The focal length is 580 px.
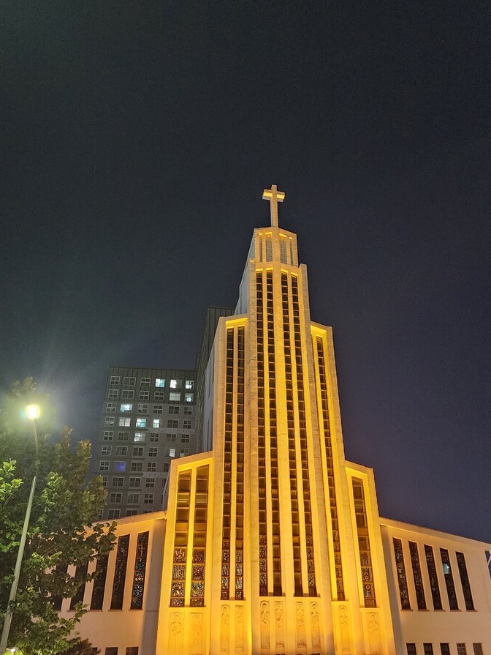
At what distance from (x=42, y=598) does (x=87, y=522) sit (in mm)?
3367

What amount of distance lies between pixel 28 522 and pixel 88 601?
2160 cm

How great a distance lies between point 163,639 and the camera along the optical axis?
39.5 m

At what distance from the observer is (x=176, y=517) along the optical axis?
44.6m

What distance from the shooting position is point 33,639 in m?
21.2

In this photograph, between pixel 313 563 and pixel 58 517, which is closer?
pixel 58 517

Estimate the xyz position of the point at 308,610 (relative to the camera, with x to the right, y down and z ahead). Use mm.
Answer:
(4591, 20295, 41744)

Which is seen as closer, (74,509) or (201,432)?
(74,509)

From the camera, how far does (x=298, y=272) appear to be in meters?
57.8

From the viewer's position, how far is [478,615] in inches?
1799

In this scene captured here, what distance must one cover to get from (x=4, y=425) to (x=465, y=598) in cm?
4039

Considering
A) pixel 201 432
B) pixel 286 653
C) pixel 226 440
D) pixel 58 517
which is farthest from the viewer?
pixel 201 432

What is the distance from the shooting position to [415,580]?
4617 centimetres

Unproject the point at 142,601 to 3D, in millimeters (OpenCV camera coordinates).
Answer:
(-7258, 19401, 41931)

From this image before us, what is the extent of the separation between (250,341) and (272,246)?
37.4 ft

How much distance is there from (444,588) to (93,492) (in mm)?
33268

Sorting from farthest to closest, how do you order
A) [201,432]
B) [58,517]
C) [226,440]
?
[201,432], [226,440], [58,517]

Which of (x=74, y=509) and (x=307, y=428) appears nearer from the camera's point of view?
(x=74, y=509)

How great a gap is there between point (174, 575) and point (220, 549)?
3683 mm

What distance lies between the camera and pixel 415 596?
149 feet

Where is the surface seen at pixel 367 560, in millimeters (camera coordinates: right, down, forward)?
(9567, 18249, 45188)

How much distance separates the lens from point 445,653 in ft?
144

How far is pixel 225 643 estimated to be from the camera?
4009 cm
